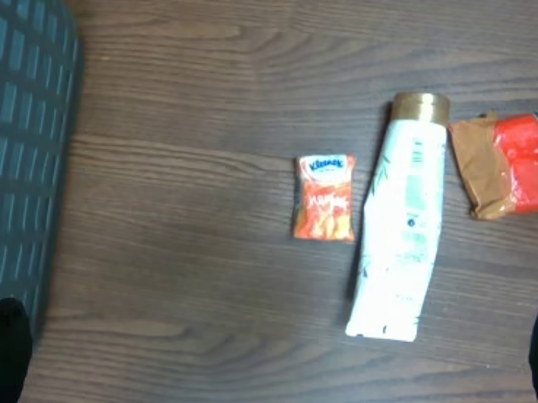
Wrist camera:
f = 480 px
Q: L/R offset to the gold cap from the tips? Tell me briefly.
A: Roughly 123 mm to the right for the gold cap.
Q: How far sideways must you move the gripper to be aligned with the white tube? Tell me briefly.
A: 109 mm to the right, roughly.
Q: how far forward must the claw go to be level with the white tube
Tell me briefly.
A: 269 mm.
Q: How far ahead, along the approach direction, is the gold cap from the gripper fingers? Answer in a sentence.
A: It's 319 mm.
